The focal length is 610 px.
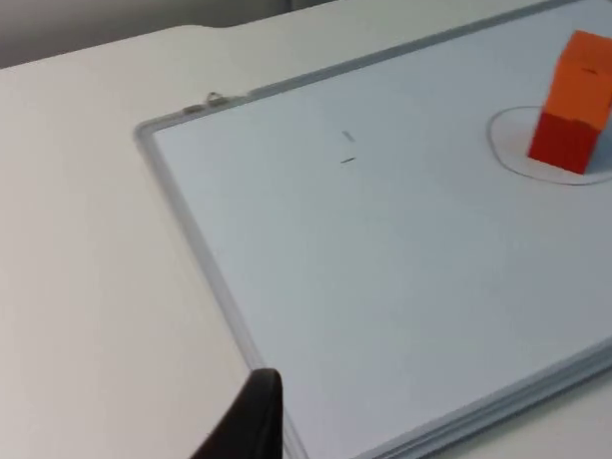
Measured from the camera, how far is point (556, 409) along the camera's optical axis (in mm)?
402

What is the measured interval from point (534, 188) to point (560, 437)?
8.67 inches

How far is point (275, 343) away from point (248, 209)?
13.6 centimetres

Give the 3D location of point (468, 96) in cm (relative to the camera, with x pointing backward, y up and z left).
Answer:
(-61.7, 13.4, -16.3)

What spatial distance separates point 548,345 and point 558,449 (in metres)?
0.072

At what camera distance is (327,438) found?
1.273 ft

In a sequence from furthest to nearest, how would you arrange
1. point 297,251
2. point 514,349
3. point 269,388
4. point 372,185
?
point 372,185, point 297,251, point 514,349, point 269,388

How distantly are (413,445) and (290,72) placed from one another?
42.6cm

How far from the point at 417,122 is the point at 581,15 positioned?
0.284 metres

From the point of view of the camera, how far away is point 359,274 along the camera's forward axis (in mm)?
473

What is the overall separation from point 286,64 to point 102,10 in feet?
0.791

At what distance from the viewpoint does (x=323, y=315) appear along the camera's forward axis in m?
0.449

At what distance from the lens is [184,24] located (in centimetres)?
78.7

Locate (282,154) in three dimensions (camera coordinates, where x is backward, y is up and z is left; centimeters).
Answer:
(-56.9, 7.0, 2.2)

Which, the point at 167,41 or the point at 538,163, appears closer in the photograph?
the point at 538,163

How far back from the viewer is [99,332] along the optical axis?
1.479ft

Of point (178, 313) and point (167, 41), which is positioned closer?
point (178, 313)

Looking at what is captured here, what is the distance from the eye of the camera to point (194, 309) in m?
0.460

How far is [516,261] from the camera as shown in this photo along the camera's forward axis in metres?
0.476

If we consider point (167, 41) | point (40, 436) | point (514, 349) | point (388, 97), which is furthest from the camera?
point (167, 41)

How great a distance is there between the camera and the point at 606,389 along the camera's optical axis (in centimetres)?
41.0

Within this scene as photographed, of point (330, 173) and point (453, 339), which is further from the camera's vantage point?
point (330, 173)

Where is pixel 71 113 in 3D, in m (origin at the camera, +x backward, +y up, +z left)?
(-0.629, 0.118, 0.238)
